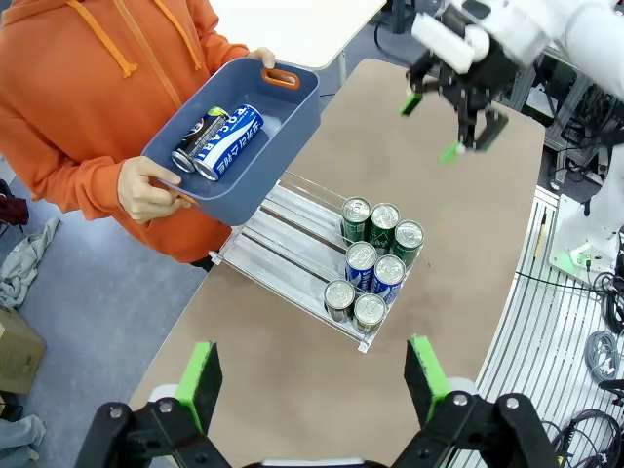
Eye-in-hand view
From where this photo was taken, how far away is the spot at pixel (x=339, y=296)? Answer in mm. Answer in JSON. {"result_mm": 567}
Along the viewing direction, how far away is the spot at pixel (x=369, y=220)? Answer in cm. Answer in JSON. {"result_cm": 62.0}
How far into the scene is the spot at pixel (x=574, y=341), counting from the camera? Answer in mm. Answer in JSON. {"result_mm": 706}
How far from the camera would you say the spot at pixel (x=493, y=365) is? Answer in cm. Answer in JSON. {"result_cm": 71.8}
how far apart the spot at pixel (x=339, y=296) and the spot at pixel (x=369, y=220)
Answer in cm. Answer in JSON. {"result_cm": 14.8}
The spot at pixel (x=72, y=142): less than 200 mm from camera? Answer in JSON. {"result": false}
